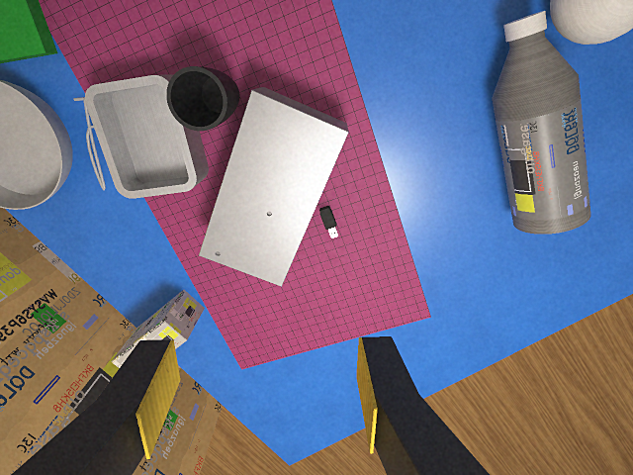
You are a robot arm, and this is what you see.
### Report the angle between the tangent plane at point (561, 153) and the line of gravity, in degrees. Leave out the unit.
88

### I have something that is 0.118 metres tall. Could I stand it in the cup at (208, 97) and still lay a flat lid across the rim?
Nope.

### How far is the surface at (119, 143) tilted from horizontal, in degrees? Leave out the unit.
90

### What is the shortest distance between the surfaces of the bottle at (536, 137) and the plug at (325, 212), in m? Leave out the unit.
0.172

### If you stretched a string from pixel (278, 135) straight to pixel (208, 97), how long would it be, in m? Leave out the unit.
0.095

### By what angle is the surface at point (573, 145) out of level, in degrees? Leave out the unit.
22

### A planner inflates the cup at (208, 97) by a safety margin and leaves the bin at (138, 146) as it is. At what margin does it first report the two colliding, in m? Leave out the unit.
0.006

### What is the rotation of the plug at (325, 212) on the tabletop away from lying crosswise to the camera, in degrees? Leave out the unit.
70

